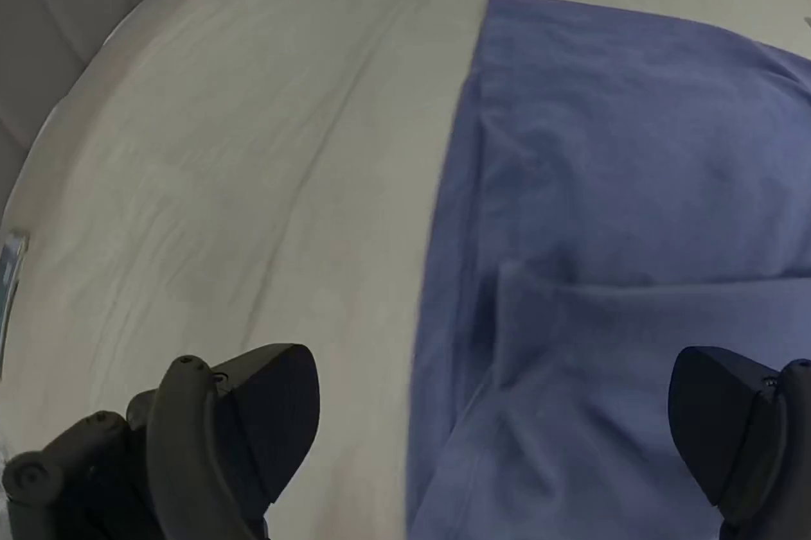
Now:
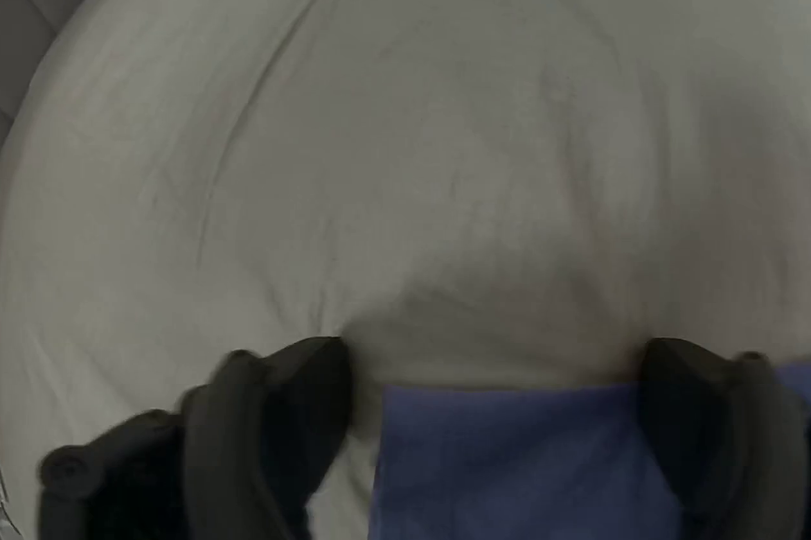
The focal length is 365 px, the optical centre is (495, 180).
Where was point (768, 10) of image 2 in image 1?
[656, 6]
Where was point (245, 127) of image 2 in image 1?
[391, 38]
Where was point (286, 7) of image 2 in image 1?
out of view
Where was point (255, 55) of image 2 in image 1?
[388, 12]
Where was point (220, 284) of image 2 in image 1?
[383, 91]
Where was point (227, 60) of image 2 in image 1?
[369, 13]
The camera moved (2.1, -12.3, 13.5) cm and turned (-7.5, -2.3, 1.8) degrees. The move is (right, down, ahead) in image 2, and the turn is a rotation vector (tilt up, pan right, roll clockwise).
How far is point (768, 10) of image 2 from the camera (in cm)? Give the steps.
Same point in image 1: (656, 6)
Lens distortion: too large to triangulate
Depth ≈ 13.9 cm
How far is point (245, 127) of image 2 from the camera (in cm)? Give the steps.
Same point in image 1: (391, 38)
Lens distortion: too large to triangulate
Depth ≈ 11.9 cm
